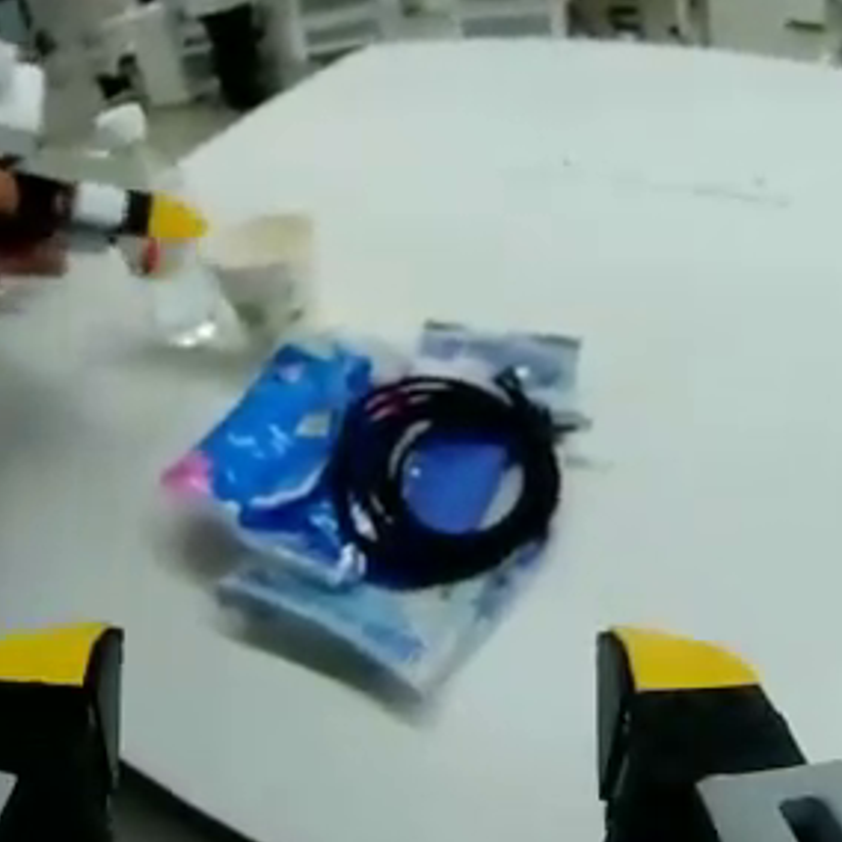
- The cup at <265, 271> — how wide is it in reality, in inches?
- approx. 2.3 in
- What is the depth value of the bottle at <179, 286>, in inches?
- approx. 17.1 in
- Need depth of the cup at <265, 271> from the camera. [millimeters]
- approx. 370 mm
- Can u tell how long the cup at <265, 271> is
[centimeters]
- approx. 8.2 cm
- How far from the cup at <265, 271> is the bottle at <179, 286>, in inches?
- approx. 3.7 in
